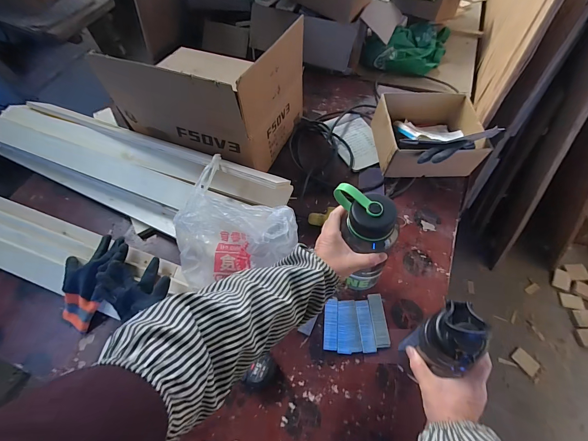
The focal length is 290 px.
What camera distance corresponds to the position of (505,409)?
3.347 feet

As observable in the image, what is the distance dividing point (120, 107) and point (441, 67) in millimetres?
1193

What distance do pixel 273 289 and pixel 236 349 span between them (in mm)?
86

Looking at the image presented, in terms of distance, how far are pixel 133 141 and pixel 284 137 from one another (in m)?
0.390

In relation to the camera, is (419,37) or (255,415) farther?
(419,37)

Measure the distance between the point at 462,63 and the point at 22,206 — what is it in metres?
1.515

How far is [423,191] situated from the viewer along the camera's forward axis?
2.556 feet

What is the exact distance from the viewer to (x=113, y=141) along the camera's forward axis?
2.459 ft

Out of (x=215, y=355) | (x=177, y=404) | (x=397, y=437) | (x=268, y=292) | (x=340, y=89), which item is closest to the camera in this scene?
(x=177, y=404)

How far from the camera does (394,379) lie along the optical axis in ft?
1.847

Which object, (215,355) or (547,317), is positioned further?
(547,317)

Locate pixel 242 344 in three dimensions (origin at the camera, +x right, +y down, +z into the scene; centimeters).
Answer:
(-5.7, 13.8, 32.7)

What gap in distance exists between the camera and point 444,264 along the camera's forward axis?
2.194 feet

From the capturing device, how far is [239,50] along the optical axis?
117.0 cm

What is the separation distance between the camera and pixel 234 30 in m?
1.134

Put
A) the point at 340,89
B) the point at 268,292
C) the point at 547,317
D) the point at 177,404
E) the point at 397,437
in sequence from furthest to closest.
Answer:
the point at 547,317
the point at 340,89
the point at 397,437
the point at 268,292
the point at 177,404

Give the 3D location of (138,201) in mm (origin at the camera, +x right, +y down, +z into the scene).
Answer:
(-387, -48, 738)

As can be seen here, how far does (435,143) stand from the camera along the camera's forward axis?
702 millimetres

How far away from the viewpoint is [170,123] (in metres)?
0.728

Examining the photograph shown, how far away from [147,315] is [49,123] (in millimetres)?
786

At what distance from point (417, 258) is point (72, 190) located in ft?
2.818

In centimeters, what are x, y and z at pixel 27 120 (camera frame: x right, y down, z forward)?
(-72.1, -27.2, 80.3)

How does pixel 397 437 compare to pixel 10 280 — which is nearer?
pixel 397 437
